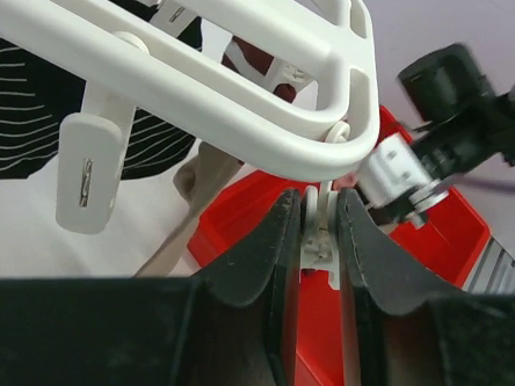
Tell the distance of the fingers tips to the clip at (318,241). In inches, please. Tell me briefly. The gap from the gripper tips to the clip at (318,241) is around 0.6 in.
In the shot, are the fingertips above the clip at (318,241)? Yes.
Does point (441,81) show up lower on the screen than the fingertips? No.
